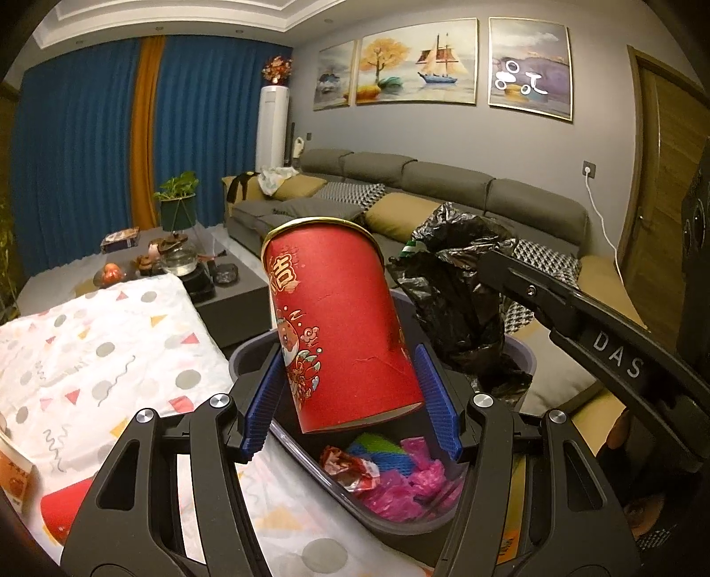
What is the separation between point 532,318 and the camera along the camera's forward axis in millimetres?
575

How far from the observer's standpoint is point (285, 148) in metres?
2.93

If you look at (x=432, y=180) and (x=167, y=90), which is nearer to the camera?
(x=432, y=180)

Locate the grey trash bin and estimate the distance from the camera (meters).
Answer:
[249,355], 0.232 meters

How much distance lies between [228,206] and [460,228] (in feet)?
8.43

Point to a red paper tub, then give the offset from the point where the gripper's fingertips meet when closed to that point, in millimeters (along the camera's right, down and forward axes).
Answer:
(340, 329), offset (-4, -19, -42)

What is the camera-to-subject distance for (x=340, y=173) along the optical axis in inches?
86.70

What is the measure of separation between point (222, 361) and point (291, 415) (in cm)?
10.2

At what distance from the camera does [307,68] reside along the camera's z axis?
93.76 inches

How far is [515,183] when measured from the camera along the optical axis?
130.6cm

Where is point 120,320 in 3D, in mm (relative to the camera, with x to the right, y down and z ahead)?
(-346, 57, 292)

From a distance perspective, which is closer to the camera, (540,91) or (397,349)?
(397,349)

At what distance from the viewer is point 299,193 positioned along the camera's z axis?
6.937 feet

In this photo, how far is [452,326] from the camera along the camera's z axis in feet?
0.47

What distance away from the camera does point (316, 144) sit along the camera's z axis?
2641 millimetres

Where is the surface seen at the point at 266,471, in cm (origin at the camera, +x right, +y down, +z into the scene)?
(-6.8, 14.9, 16.8)

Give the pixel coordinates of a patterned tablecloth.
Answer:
(111, 346)

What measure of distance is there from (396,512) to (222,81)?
353.0 centimetres

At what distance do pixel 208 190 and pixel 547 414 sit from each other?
3.29m

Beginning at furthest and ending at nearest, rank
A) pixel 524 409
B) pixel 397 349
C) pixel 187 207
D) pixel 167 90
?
pixel 167 90
pixel 187 207
pixel 524 409
pixel 397 349
